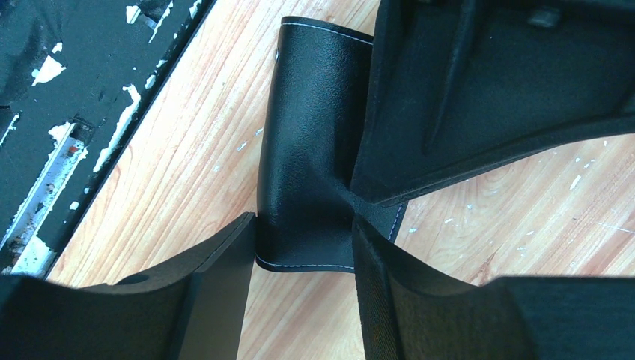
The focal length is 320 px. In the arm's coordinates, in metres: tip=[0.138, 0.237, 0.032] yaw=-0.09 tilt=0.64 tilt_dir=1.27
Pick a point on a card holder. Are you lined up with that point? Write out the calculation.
Card holder: pixel (307, 165)
Where the gripper would land if lowered straight down: (301, 220)
Error right in the image ≈ 0.002 m
Error up in the image ≈ 0.027 m
Image right, in the arm's axes = (cos(yaw), sin(yaw)) = (cos(-0.09), sin(-0.09)) = (0.996, -0.090)
Image up, in the arm's axes = (-sin(yaw), cos(yaw)) = (0.090, 0.996)
Move = error right × image right + error up × image up = 0.002 × (0.996, -0.090) + 0.027 × (0.090, 0.996) = (0.004, 0.027) m
Target = tip + move = (0.138, 0.237) + (0.004, 0.027) = (0.142, 0.264) m
Distance to move = √(0.004² + 0.027²) = 0.027 m
Lined up (within 0.02 m)? 0.027 ≥ 0.02, so no
